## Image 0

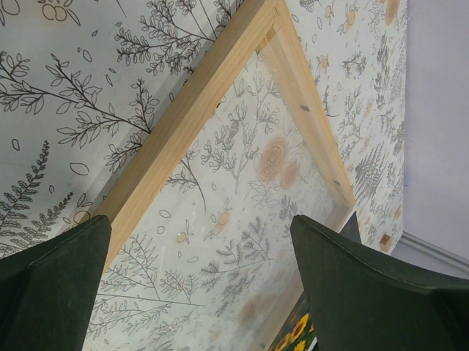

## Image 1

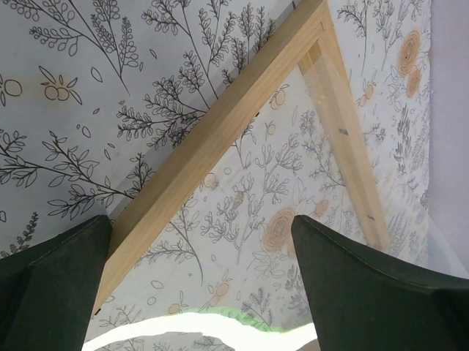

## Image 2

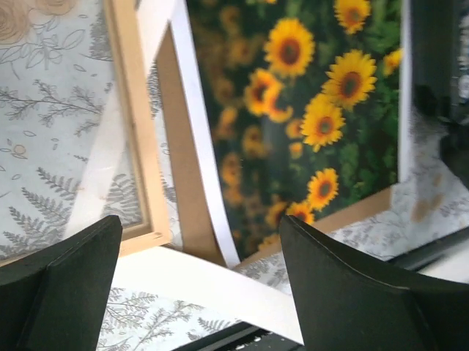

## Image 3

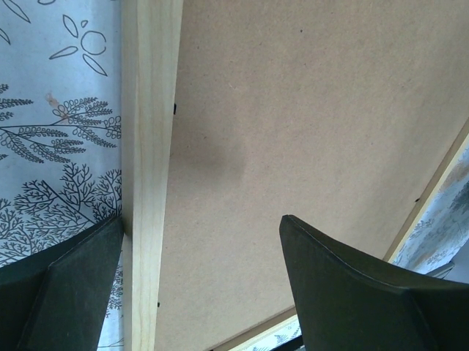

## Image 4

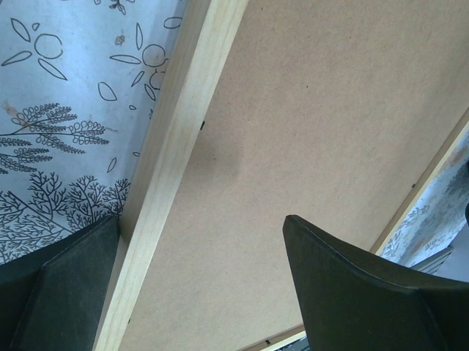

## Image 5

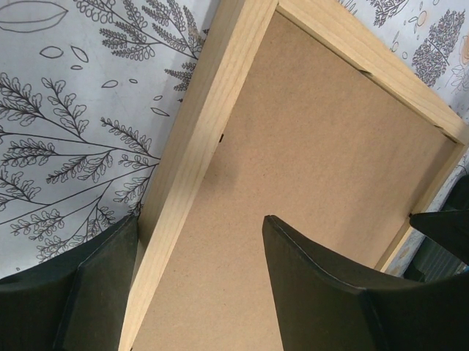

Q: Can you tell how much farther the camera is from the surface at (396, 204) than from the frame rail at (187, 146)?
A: 192 mm.
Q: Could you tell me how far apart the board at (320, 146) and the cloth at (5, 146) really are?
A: 166 mm.
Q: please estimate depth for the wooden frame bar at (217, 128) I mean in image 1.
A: 160 mm.
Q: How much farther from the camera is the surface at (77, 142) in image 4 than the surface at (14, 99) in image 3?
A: 21 mm.
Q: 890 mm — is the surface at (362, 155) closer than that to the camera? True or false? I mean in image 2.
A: True.
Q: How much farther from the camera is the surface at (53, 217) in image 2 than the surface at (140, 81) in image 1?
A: 110 mm.
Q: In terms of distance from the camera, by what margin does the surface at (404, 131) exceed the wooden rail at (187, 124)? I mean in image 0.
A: 385 mm.
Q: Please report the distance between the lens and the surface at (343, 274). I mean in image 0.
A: 97 mm.
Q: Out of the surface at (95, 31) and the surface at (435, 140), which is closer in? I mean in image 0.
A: The surface at (95, 31).
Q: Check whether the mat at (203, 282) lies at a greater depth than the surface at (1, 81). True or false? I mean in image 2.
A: True.
